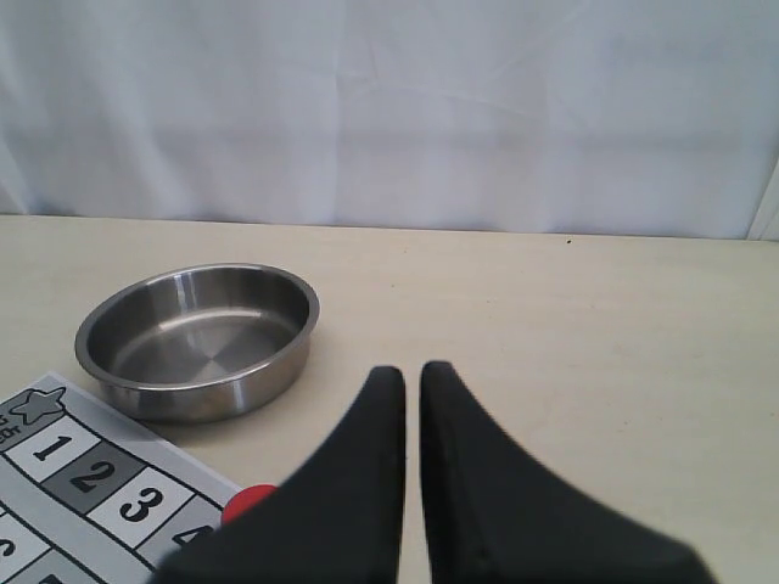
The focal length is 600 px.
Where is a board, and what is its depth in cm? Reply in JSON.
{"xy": [101, 498], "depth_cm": 36.8}
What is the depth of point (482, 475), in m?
0.07
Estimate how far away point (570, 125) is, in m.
0.65
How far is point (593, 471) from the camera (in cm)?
38.4
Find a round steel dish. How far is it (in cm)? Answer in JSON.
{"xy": [201, 343], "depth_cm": 50.7}
